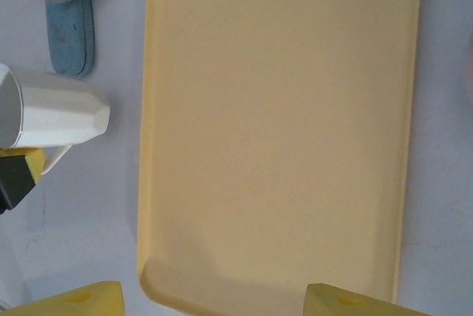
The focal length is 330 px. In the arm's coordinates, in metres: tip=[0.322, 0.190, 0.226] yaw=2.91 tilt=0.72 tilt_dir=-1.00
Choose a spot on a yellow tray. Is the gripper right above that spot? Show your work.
Yellow tray: at (280, 81)
Where the gripper would land: (346, 222)
Error right in the picture: about -0.057 m
Error up in the picture: about 0.125 m
Picture right, in the arm's axes = (cos(yaw), sin(yaw)) = (cos(2.91), sin(2.91)) = (-0.973, 0.230)
Picture up, in the arm's axes = (-sin(yaw), cos(yaw)) = (-0.230, -0.973)
Move = error right * picture right + error up * picture up = -0.057 * (-0.973, 0.230) + 0.125 * (-0.230, -0.973) = (0.027, -0.135) m
Target = tip + move = (0.322, 0.190) + (0.027, -0.135) = (0.349, 0.055) m
Distance to move = sqrt(0.027^2 + (-0.135)^2) = 0.138 m
Lined up (within 0.02 m)? 0.138 >= 0.02, so no
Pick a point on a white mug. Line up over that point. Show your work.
White mug: at (34, 109)
Where the gripper would land: (346, 222)
Error right in the picture: about -0.260 m
Error up in the picture: about 0.102 m
Picture right, in the arm's axes = (cos(yaw), sin(yaw)) = (cos(2.91), sin(2.91)) = (-0.973, 0.230)
Picture up, in the arm's axes = (-sin(yaw), cos(yaw)) = (-0.230, -0.973)
Move = error right * picture right + error up * picture up = -0.260 * (-0.973, 0.230) + 0.102 * (-0.230, -0.973) = (0.230, -0.159) m
Target = tip + move = (0.322, 0.190) + (0.230, -0.159) = (0.552, 0.031) m
Distance to move = sqrt(0.230^2 + (-0.159)^2) = 0.280 m
Lined up before moving (within 0.02 m)? 0.280 >= 0.02, so no
